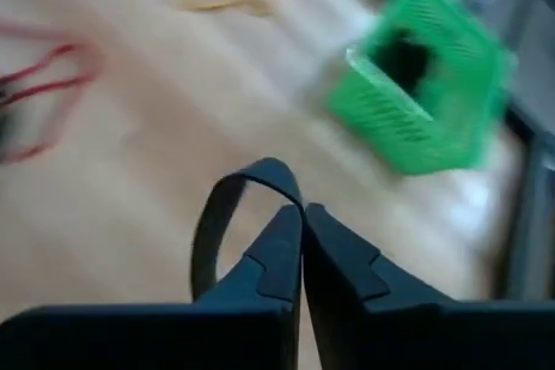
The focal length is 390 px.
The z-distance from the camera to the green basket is 24.7 cm.
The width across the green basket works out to 11.0 cm.
